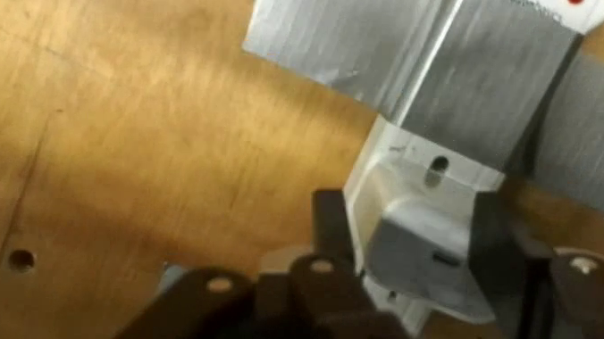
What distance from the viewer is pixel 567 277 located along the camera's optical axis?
122 mm

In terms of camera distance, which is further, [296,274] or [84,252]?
[84,252]

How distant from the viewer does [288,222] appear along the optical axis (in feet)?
0.81

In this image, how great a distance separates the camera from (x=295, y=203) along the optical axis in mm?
243

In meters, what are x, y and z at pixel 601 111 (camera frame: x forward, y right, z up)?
(0.236, 0.107, 0.021)

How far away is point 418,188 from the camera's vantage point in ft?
0.63

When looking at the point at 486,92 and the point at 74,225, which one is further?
the point at 74,225

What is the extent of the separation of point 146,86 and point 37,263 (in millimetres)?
83

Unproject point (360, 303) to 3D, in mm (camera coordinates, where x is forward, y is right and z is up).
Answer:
(111, 10, -23)

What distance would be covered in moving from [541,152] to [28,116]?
18.6 centimetres

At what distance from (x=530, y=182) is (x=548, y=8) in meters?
0.07

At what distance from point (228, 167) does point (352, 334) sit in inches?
5.98

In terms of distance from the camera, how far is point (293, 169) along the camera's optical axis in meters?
0.24

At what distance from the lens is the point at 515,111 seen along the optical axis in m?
0.20

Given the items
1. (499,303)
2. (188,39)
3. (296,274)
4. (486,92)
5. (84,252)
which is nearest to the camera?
(296,274)

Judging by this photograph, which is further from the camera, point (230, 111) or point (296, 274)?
point (230, 111)

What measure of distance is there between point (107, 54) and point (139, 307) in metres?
0.10

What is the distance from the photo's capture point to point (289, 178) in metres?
0.24

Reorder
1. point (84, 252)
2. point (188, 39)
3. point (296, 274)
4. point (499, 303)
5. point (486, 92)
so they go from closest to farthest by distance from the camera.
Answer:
point (296, 274) → point (499, 303) → point (486, 92) → point (188, 39) → point (84, 252)

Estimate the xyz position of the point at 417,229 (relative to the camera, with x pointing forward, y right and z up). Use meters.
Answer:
(0.177, 0.031, -0.016)

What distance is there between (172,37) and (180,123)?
0.098 ft

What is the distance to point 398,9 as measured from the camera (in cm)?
22.6

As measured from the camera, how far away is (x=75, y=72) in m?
0.23
